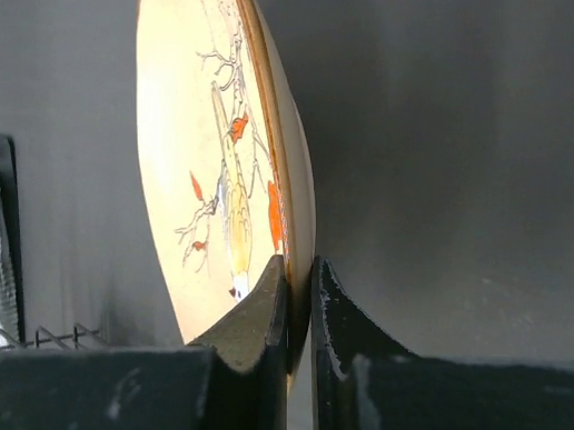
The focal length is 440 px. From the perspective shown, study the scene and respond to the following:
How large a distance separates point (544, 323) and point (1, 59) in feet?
1.95

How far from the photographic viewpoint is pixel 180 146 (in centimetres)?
23.5

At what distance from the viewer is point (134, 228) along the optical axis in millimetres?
366

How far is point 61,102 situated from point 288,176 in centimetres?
38.5

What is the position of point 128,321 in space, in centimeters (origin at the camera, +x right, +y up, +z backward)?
(-13.8, -9.3, -39.1)

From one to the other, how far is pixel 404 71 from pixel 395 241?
0.262 feet

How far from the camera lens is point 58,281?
0.48 m

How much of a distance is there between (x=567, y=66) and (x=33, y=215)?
20.73 inches

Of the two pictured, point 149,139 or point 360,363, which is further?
point 149,139

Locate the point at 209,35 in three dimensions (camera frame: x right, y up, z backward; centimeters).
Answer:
(-3.2, 7.6, -18.3)

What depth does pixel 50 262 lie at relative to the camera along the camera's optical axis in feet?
1.61

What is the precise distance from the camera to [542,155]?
0.16 meters

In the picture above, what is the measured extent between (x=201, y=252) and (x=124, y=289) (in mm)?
187

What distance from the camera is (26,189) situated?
0.51 metres

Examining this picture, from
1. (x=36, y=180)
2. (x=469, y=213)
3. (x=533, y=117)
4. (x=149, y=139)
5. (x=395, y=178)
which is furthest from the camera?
(x=36, y=180)

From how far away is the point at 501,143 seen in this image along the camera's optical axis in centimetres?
17.1

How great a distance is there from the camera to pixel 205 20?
18.1cm

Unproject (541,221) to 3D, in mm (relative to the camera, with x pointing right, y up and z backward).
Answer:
(100, -3, -165)

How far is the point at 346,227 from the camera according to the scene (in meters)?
0.23

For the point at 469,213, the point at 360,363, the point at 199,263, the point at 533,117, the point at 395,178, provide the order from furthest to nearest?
1. the point at 199,263
2. the point at 395,178
3. the point at 469,213
4. the point at 533,117
5. the point at 360,363

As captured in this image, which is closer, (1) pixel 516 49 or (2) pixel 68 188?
(1) pixel 516 49

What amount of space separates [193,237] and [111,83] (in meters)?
0.19

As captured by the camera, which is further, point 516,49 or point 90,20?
point 90,20
